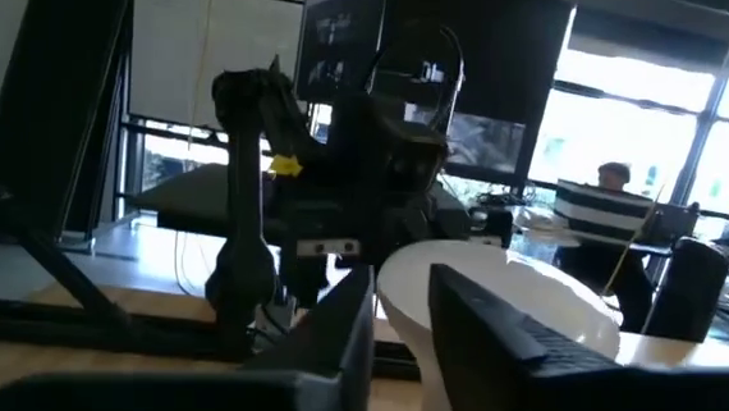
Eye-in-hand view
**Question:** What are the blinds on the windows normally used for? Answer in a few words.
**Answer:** Blocking or reducing sunlight

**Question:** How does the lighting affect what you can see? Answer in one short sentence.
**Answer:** Bright daylight from behind leaves the nearer dark objects in shadow with little detail.

**Question:** Is the person located at <604, 208> nearer to the camera than the spot at pixel <643, 177>, or the other way round?
**Answer:** The person located at <604, 208>

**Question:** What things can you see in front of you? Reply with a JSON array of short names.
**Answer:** ["white rounded container", "black robot arm", "black gripper fingers", "wooden tabletop", "person in a striped top", "windows", "window blinds", "black chair"]

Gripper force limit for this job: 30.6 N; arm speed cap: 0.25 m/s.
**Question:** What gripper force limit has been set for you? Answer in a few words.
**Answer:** 30.6 N

